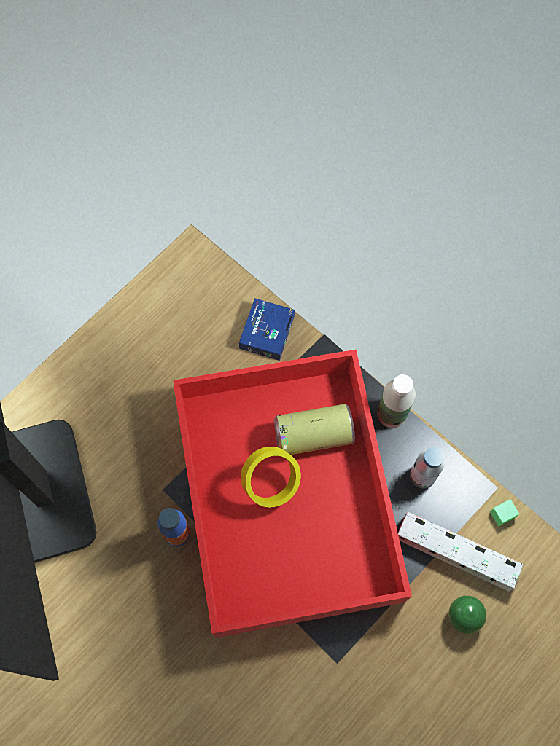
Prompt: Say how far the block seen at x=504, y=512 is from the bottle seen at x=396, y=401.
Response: 0.25 m.

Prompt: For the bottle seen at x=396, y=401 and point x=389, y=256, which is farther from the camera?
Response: Point x=389, y=256.

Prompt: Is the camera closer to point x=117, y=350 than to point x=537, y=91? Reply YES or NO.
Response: YES.

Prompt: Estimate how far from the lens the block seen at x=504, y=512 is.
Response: 1.52 m.

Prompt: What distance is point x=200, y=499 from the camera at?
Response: 1.55 m.

